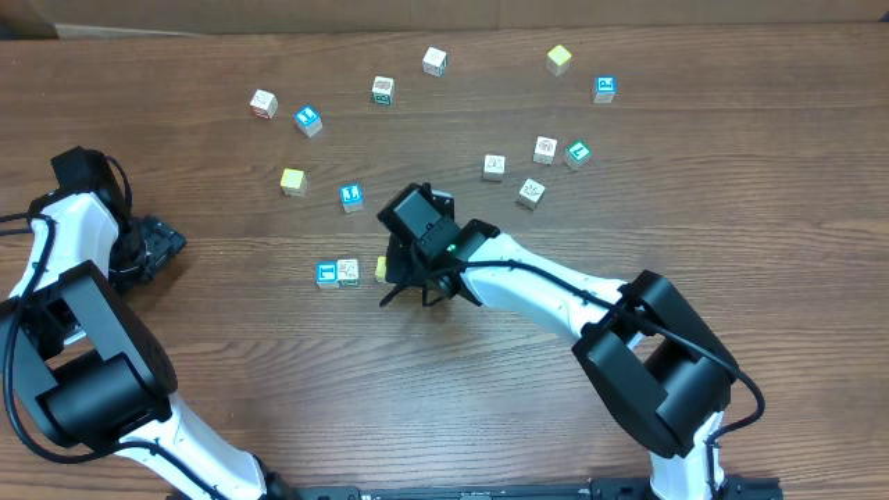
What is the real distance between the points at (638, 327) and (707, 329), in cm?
5.3
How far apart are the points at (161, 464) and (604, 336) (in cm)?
40.0
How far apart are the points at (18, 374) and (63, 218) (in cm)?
17.9
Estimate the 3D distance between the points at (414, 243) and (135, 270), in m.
0.364
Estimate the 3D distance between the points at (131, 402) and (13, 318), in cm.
10.4
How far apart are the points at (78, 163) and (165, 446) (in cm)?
36.9
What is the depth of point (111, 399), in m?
0.488
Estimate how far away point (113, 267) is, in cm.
77.4
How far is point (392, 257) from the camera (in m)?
0.812
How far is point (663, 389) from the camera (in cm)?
47.9
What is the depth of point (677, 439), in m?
0.480
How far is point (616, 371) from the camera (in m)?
0.469
